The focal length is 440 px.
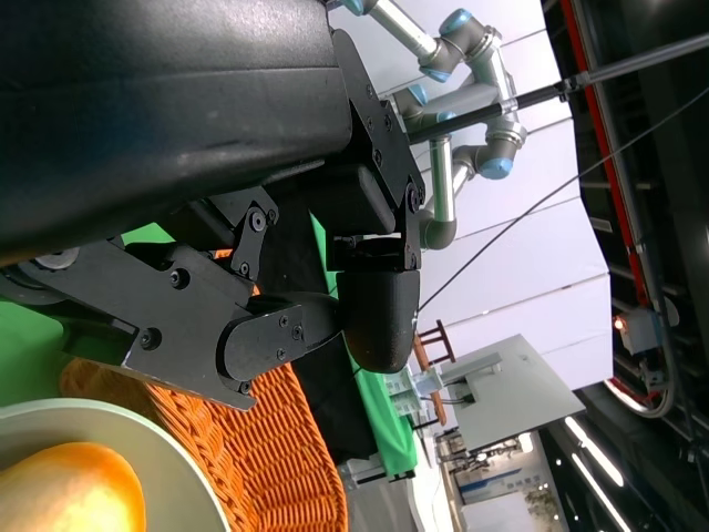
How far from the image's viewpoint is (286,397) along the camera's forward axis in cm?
43.0

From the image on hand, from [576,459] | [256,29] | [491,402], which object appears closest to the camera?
[256,29]

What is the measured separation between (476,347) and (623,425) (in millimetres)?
3578

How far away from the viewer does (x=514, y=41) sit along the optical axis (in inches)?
72.42

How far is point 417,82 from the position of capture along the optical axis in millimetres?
1858

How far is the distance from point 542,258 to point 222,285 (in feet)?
7.143

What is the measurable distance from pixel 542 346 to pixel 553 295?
0.945 feet

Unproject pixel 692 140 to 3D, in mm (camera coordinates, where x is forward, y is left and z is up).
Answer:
(3064, -2370, 909)

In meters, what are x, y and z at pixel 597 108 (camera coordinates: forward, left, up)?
(3.878, -2.131, 1.437)

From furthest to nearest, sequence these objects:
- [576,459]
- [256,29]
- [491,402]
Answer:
[576,459] > [491,402] > [256,29]

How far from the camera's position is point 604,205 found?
4477mm

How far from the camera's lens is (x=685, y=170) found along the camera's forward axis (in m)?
3.214

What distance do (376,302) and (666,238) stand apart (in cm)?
449.7

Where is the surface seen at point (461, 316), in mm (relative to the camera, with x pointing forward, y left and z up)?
(2154, -494, -243)

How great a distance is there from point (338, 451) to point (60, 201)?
0.990 meters

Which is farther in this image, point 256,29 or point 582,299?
point 582,299

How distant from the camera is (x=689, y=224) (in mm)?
3314

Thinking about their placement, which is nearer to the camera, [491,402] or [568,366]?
[491,402]

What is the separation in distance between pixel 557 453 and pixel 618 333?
170.3cm

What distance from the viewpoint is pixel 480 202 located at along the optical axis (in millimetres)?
2084

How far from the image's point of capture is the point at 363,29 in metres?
1.800

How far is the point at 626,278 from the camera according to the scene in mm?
4487

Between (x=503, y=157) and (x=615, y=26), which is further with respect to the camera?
(x=615, y=26)
